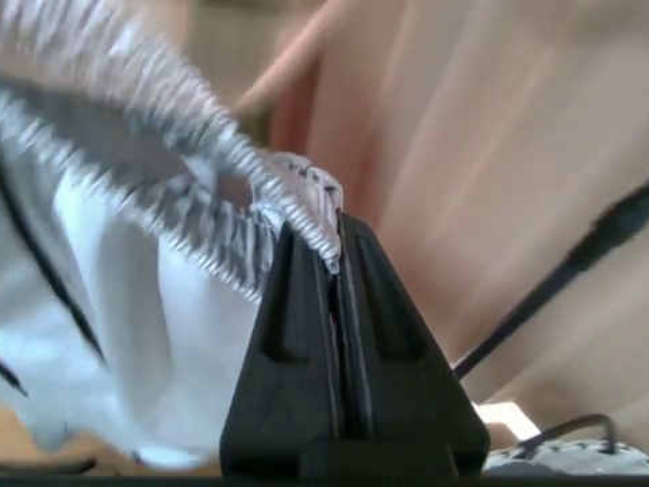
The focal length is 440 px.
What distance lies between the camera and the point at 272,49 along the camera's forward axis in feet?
2.287

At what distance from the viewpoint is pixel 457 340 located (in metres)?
1.086

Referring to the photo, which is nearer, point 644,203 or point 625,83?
point 644,203

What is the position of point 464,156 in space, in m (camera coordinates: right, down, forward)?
(0.214, -0.136, 0.712)

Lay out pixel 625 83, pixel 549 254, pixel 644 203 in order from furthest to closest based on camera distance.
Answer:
pixel 549 254 → pixel 625 83 → pixel 644 203

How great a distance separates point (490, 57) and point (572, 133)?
0.506 feet

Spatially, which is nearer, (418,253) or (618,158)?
(618,158)

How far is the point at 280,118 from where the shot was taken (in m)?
0.798

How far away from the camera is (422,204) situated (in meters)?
0.818

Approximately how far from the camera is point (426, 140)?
2.355 feet

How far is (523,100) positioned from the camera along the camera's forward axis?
614 mm

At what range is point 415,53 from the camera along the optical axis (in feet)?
2.026

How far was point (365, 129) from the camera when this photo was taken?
0.746 m

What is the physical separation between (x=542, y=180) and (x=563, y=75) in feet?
0.558

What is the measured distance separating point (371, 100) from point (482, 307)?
0.515 metres

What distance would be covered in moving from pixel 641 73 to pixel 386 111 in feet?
1.039

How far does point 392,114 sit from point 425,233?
259mm

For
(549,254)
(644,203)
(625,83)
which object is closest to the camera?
(644,203)

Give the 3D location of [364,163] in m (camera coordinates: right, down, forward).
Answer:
(0.067, -0.143, 0.801)

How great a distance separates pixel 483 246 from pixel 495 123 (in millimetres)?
258

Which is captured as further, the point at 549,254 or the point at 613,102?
the point at 549,254

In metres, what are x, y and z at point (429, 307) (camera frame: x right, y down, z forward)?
(0.233, 0.145, 1.035)

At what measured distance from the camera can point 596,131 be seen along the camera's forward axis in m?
0.611
